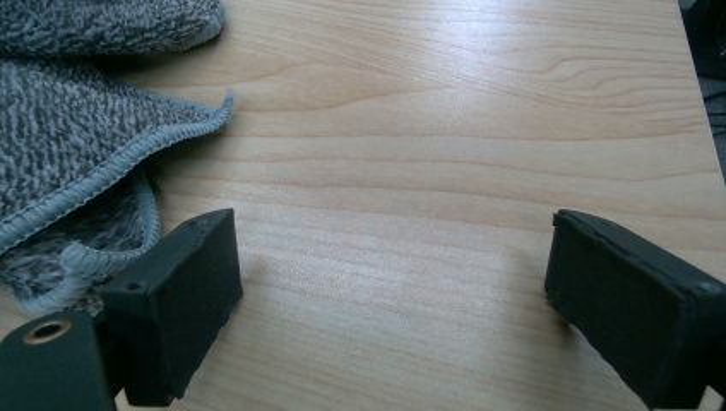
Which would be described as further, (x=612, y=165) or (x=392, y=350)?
(x=612, y=165)

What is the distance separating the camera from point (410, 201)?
11.3 centimetres

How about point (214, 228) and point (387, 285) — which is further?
point (387, 285)

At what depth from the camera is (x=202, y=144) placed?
4.85 inches

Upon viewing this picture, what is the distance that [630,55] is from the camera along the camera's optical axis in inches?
5.62

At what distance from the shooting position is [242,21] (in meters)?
0.155

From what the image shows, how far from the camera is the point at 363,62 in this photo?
0.467ft

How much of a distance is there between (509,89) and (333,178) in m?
0.073

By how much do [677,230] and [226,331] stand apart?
13.0 cm

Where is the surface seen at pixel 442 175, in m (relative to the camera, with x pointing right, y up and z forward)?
(0.025, 0.009, 0.117)

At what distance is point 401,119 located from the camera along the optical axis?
12.8 cm

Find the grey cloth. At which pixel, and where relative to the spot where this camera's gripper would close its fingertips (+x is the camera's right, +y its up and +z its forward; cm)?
(77, 129), offset (-8.7, 2.7, -1.1)

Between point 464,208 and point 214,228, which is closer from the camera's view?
point 214,228

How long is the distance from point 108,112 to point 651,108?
17.2 cm

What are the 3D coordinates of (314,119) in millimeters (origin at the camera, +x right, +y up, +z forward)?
(-17, 30, 129)

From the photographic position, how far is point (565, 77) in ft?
0.451

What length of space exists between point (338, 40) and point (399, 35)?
0.025 m

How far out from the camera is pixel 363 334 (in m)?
0.095
